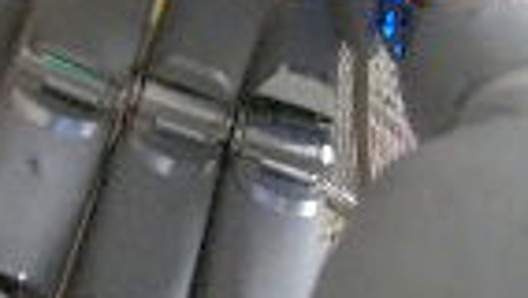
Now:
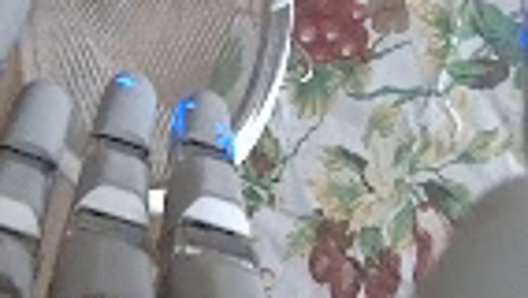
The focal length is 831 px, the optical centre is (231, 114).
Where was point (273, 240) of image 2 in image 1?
out of view
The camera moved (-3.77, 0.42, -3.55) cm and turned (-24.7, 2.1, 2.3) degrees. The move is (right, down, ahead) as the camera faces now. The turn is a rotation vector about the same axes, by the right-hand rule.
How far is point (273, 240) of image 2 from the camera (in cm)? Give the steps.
Same point in image 1: out of view, so can't triangulate
Estimated depth: about 65.2 cm
